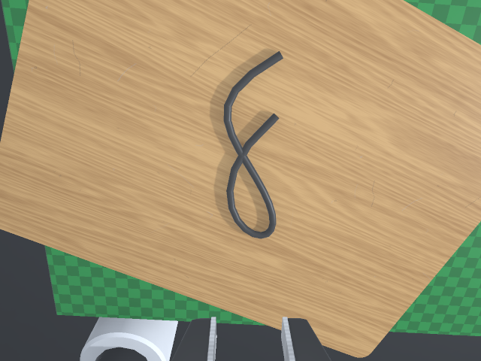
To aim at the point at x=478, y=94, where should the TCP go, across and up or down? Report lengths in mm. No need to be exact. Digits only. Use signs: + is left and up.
(-186, 49)
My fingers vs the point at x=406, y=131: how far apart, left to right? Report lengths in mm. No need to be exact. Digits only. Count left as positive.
-135
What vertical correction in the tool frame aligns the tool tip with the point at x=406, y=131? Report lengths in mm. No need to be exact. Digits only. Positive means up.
19
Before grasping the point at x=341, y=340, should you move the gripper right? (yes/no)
Yes
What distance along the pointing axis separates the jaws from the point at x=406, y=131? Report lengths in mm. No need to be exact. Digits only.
181
